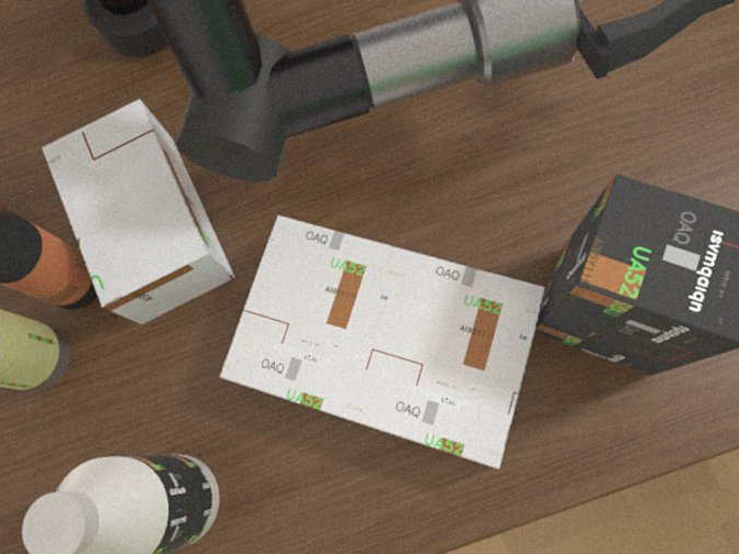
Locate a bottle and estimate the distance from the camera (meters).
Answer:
(124,507), 0.310 meters

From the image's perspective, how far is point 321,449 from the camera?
427 millimetres

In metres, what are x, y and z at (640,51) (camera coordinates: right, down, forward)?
(0.142, -0.119, 0.342)

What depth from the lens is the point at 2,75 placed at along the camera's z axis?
1.725 ft

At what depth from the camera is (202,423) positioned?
0.438 meters

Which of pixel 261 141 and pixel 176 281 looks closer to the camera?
pixel 261 141

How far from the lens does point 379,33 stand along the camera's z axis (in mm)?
345

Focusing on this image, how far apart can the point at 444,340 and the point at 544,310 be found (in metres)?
0.068

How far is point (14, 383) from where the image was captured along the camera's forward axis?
0.415m

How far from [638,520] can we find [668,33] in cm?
101.8

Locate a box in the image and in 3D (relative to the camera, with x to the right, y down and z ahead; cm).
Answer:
(387, 339), at (1.1, 3.9, 39.9)

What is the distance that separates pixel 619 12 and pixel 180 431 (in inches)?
17.63

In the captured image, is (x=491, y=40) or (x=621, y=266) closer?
(x=621, y=266)

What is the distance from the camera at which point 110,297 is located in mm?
401

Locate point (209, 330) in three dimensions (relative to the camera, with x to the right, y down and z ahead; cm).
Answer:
(-11.5, 3.8, 45.5)

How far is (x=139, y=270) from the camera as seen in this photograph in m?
0.404

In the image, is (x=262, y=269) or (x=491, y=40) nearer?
(x=491, y=40)

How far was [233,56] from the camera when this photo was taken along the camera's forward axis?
0.325 metres

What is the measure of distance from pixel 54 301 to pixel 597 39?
38.3cm
